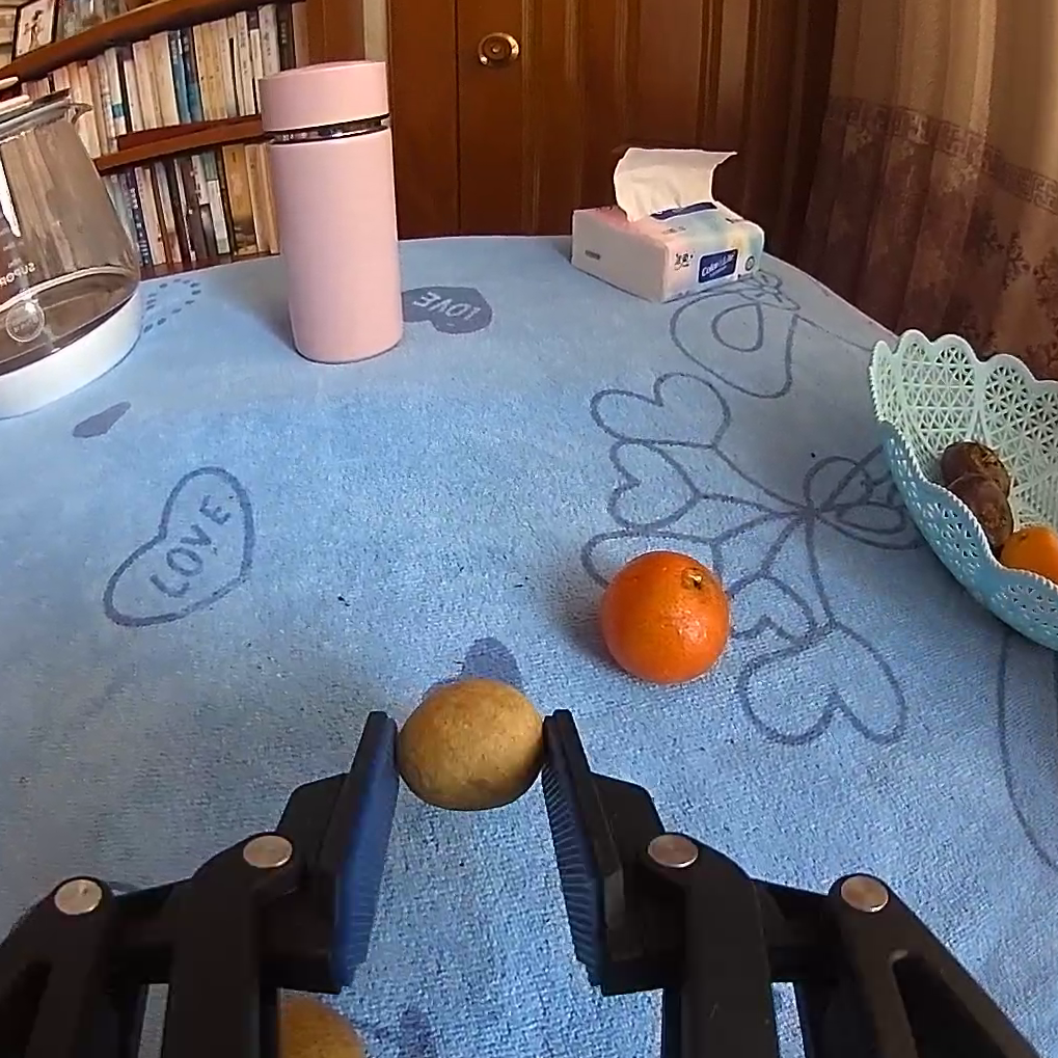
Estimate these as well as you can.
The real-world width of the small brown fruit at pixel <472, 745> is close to 1.1 inches.
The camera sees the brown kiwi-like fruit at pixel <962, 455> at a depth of 9.5 inches.
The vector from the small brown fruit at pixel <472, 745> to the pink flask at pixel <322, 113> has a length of 11.1 inches.
